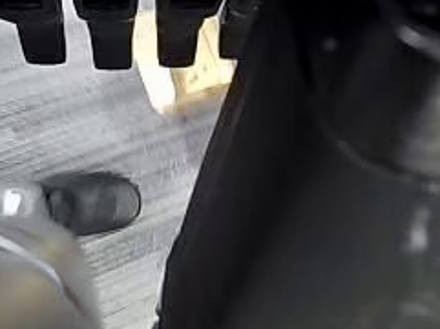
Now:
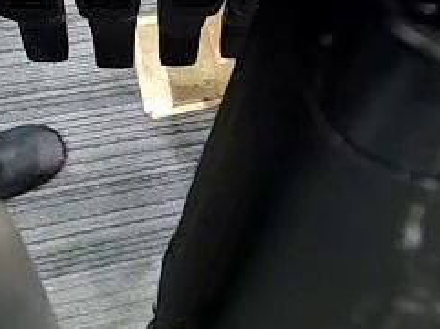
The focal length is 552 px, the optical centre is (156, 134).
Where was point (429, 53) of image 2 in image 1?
on the gripper
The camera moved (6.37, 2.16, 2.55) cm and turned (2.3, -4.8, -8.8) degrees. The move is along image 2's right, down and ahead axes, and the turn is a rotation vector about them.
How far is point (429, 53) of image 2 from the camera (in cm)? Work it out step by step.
Same point in image 1: it moves with the camera, so can't triangulate
Depth by eye: about 4.5 cm
